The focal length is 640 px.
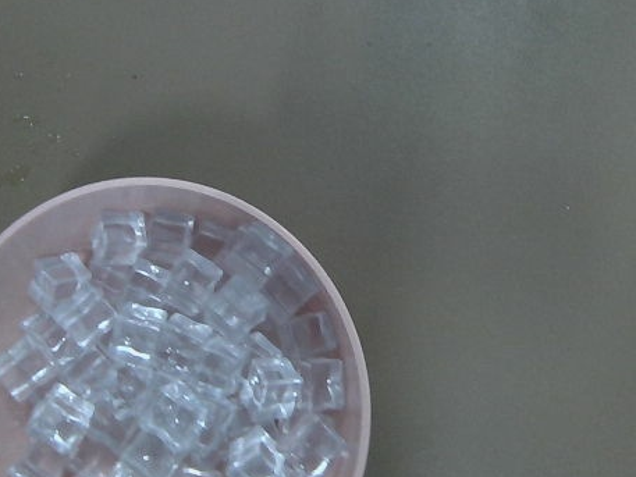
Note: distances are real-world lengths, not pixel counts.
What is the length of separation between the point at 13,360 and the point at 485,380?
24.8 cm

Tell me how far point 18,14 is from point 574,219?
353 millimetres

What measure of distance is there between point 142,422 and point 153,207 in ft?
0.34

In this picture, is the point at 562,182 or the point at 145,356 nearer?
the point at 145,356

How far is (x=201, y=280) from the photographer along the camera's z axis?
1.038ft

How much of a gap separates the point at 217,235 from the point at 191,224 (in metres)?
0.02

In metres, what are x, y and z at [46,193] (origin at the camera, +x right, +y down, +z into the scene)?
(-0.165, -0.027, 0.392)

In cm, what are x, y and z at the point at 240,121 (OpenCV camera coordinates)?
(-4.6, -6.9, 37.9)

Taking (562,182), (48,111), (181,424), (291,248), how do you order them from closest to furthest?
(291,248) < (181,424) < (562,182) < (48,111)

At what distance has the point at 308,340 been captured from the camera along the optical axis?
0.32 m

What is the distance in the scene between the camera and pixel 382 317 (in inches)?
14.45

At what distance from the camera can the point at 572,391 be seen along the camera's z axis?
354 millimetres

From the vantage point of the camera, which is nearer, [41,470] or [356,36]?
[41,470]

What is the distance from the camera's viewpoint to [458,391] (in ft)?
1.19

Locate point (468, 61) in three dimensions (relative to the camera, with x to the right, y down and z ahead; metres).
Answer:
(0.086, -0.101, 0.364)

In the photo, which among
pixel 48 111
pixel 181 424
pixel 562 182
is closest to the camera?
pixel 181 424

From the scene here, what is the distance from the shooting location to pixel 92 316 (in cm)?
32.5

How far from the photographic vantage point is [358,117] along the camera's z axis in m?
0.37

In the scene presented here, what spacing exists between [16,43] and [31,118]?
0.05 meters

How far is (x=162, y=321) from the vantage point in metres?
0.32

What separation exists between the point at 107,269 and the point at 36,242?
3.5 centimetres

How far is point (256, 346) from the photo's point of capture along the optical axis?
0.32 m

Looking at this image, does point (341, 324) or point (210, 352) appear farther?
point (210, 352)
